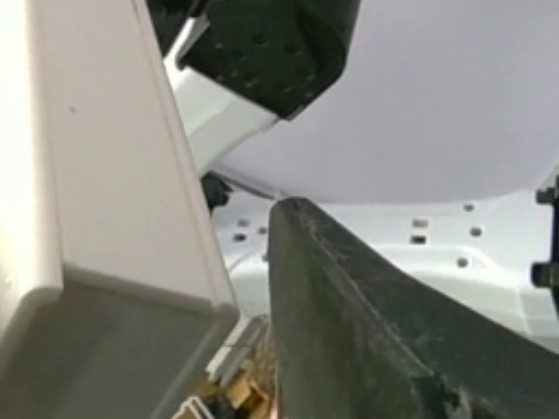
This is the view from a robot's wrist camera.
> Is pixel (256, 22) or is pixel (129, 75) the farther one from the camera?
pixel (256, 22)
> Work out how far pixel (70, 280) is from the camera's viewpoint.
roughly 9.5 cm
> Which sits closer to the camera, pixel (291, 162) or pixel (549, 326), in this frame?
pixel (549, 326)
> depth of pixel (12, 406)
roughly 10.6 cm
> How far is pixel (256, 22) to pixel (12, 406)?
roughly 27.5 cm
